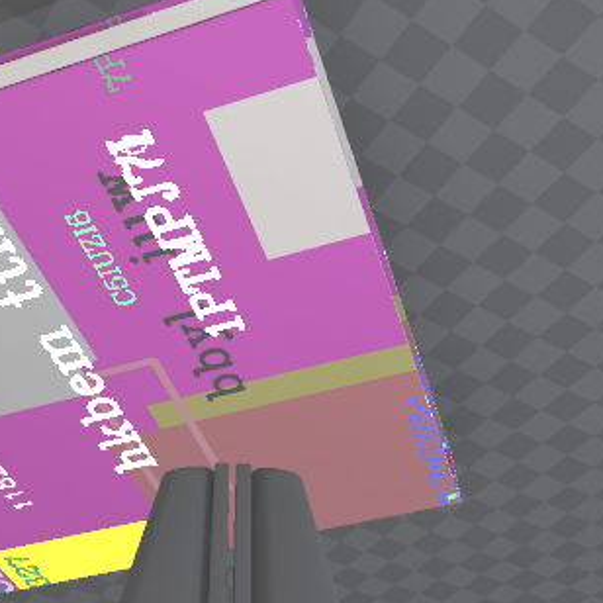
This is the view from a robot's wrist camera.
**Question:** How far is the spot at pixel (89, 421) from me, looking through this camera?
**Answer:** 18.9 centimetres

**Question:** Checking: how far is the spot at pixel (378, 537) from my camera right now?
**Answer:** 24.9 centimetres

**Question:** Along the viewing direction, how far away is the book at pixel (47, 316)?
**Answer:** 16.8 centimetres

**Question:** Order the spot at pixel (89, 578) and the spot at pixel (431, 73) by distance to the camera: which is closest?
**Answer:** The spot at pixel (431, 73)

